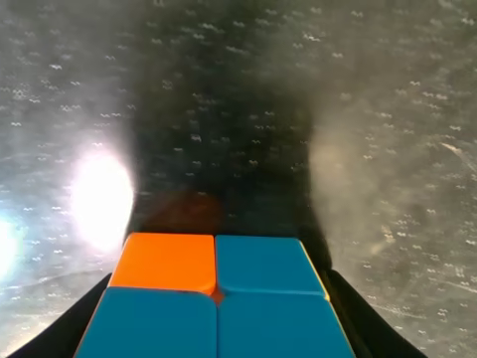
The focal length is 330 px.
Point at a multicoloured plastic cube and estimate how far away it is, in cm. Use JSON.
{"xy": [251, 306], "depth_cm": 7.1}
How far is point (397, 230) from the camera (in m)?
0.095
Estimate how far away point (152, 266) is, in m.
0.083
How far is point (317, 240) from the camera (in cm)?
9.8
